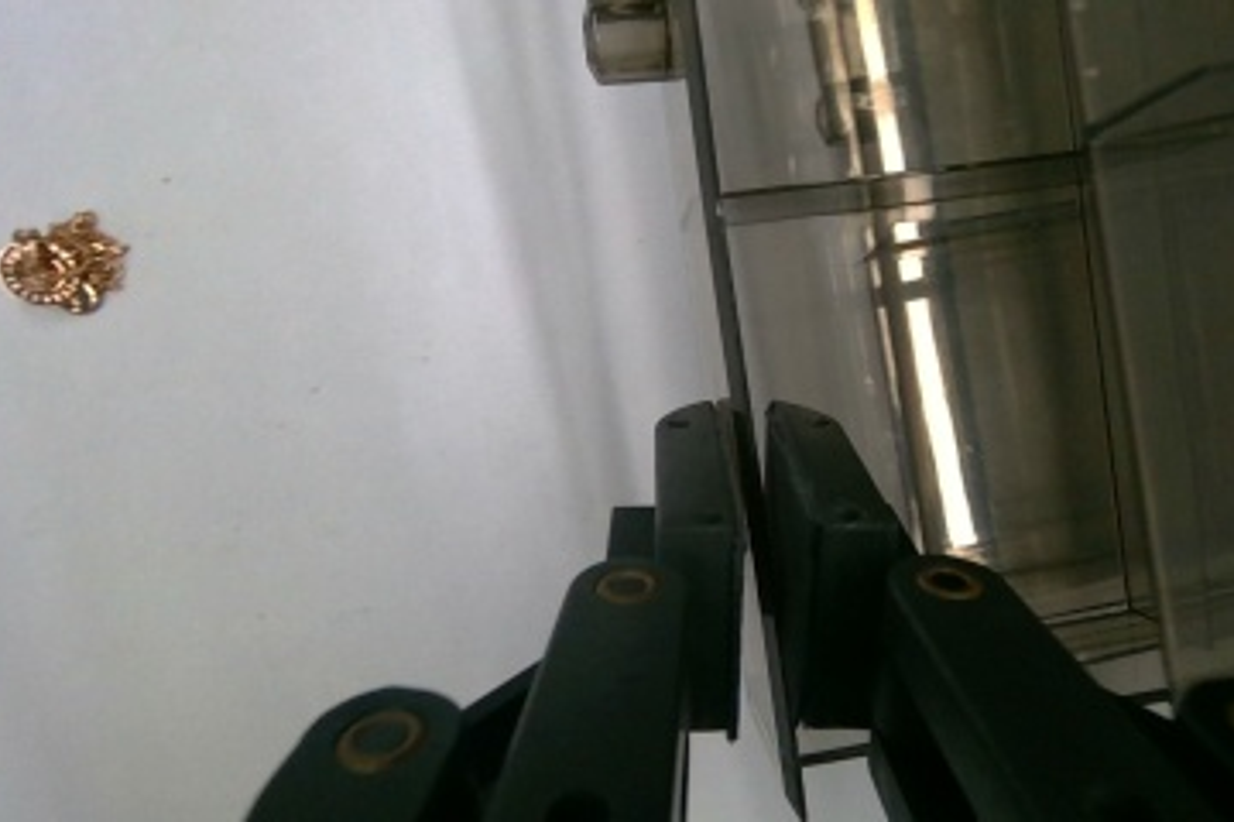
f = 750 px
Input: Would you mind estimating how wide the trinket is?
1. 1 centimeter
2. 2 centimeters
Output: 2.
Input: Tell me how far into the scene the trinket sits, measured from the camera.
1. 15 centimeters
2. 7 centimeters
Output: 1.
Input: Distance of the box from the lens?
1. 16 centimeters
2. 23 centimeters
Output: 1.
